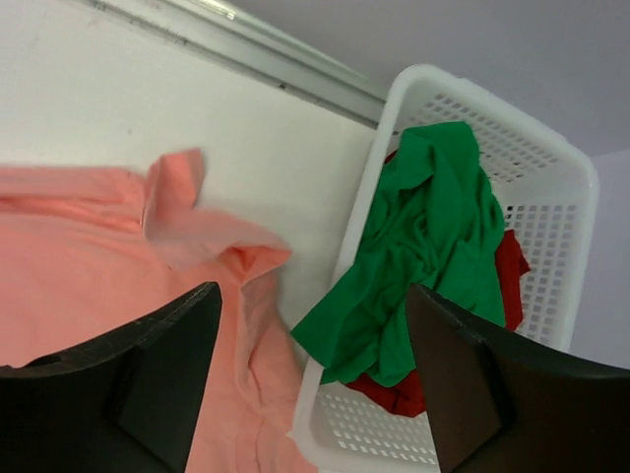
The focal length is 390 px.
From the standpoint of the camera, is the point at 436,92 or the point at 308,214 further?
the point at 308,214

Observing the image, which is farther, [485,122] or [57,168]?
[485,122]

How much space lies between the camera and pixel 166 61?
0.360 m

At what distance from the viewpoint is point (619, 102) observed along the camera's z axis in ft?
1.119

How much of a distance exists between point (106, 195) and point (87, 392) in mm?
314

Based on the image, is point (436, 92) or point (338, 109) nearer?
point (436, 92)

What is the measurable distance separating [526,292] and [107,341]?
0.448 m

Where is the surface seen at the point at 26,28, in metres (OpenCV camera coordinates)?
(-0.240, -0.174, 0.322)

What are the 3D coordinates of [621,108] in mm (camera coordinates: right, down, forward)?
(282, -115, 349)

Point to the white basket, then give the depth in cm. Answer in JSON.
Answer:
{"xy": [551, 158], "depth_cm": 40.9}

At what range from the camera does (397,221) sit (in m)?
0.370

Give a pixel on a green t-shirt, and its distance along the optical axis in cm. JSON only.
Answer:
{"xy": [423, 256], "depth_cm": 36.0}

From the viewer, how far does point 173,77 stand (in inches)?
14.26

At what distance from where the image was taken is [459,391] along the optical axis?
9.2cm

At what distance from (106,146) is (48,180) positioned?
55 mm

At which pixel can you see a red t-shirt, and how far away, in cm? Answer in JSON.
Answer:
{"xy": [507, 271], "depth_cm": 40.1}

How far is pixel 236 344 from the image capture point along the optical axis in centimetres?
36.7

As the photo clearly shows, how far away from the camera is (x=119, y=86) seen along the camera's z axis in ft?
1.134

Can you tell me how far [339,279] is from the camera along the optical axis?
30.2cm
